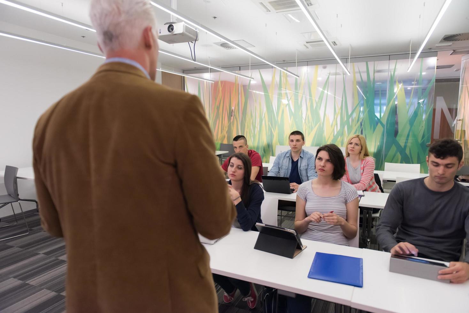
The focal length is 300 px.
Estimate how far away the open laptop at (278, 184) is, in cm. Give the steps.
Opposite edges: (263, 187), (294, 190)
Real size ≈ 37.6 cm
Size in pixels = √((294 − 263)² + (190 − 187)²) = 31 px
Distance from the camera = focal length × real size / size in pixels = 300 × 37.6 / 31 = 363.9 cm
